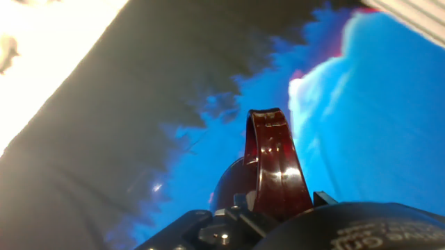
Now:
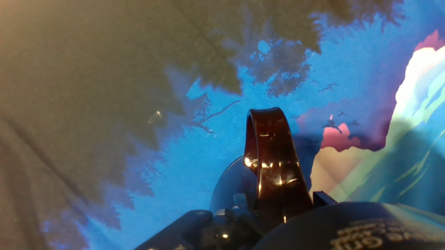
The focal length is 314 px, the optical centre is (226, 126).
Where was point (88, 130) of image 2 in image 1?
[122, 173]
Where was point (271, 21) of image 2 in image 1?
[211, 85]
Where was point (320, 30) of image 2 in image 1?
[238, 84]
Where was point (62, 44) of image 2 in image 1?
[95, 127]
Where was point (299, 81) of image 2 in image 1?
[236, 112]
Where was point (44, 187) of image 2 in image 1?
[102, 215]
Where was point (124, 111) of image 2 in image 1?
[141, 155]
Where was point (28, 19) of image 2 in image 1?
[71, 118]
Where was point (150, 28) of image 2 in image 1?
[145, 105]
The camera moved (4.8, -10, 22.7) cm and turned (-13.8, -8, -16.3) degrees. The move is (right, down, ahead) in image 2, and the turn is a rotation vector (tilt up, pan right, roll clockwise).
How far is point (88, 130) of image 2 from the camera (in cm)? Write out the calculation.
Same point in image 1: (122, 173)
Lens distortion: small
Without the rotation = (122, 173) rotated by (13.8, 8, 16.3) degrees = (170, 74)
Shift in x = 170 − 88 = 82 px
Pixels from centre = 170 − 226 = -56 px
Depth = (focal length × move right − pixels from centre × move ahead) / shift = (314 × 4.8 − (-56) × 22.7) / 82 = (1507.2 − (-1271.2)) / 82 = 2778.4 / 82 = 33.9 cm
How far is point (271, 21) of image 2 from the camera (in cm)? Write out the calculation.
Same point in image 1: (211, 85)
Lens distortion: small
Without the rotation = (211, 85) rotated by (13.8, 8, 16.3) degrees = (279, 8)
Shift in y = 8 − 21 = -13 px
Pixels from centre = 8 − 126 = -118 px
Depth = (focal length × move down − pixels from centre × move ahead) / shift = (314 × (-10) − (-118) × 22.7) / (-13) = (-3140 − (-2678.6)) / (-13) = -461.4 / (-13) = 35.5 cm
